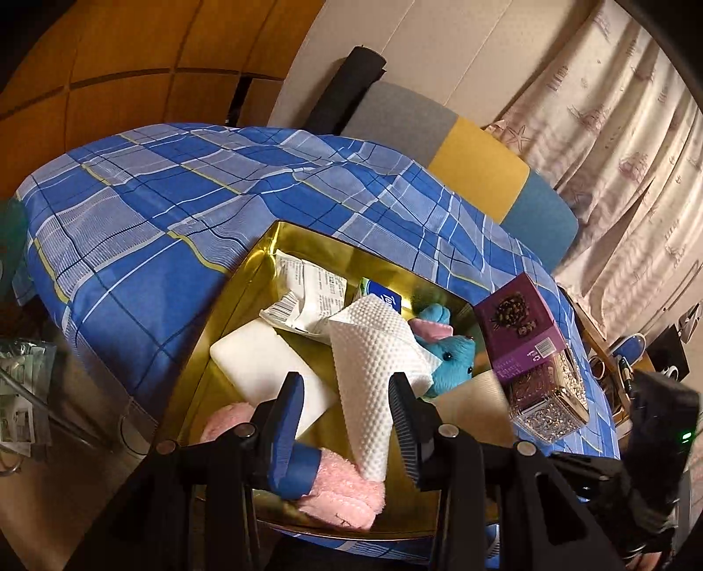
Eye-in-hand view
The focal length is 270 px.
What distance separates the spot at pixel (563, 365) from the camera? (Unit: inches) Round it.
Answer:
10 in
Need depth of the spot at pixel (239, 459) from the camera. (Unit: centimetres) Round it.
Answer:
6 cm
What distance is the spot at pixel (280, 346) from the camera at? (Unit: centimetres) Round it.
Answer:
22 cm
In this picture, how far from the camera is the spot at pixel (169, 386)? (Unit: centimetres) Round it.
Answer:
18 cm
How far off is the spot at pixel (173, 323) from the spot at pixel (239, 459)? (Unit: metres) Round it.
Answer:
0.19 m
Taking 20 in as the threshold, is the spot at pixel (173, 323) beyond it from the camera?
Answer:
No
